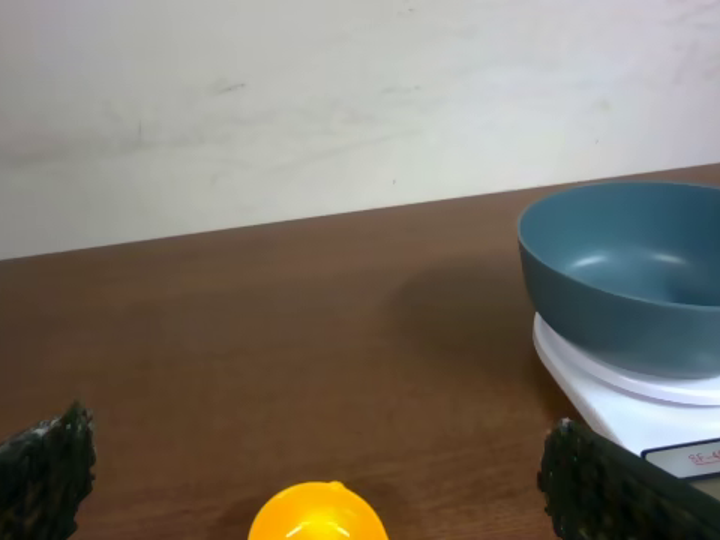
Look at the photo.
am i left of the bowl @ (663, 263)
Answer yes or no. Yes.
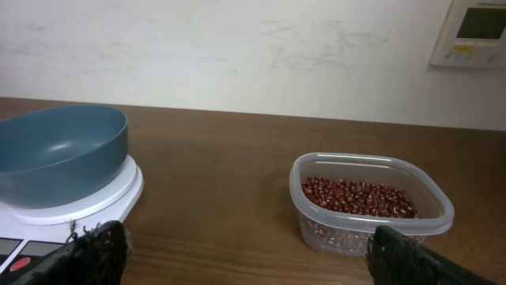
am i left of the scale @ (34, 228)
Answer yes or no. No.
